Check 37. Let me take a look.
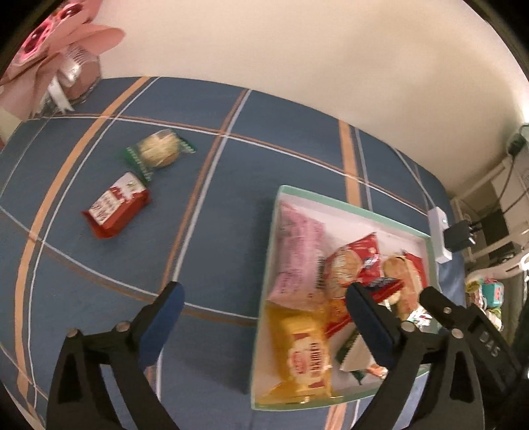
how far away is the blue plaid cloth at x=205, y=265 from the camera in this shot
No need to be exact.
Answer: Approximately 19 centimetres.
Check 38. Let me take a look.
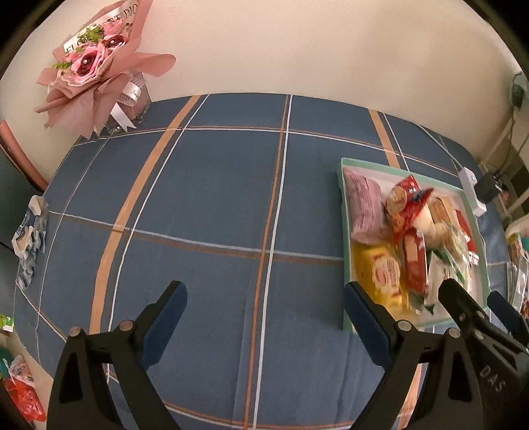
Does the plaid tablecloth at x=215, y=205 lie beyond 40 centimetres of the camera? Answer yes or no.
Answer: No
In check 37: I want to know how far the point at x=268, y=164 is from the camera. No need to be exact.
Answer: The camera is 26 centimetres from the point at x=268, y=164.
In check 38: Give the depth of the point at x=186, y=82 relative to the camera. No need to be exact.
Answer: It's about 38 centimetres away.
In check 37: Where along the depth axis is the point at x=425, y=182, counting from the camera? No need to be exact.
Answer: Close to 38 centimetres.
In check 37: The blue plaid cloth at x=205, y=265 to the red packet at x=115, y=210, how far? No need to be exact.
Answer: Straight line: 11 centimetres.
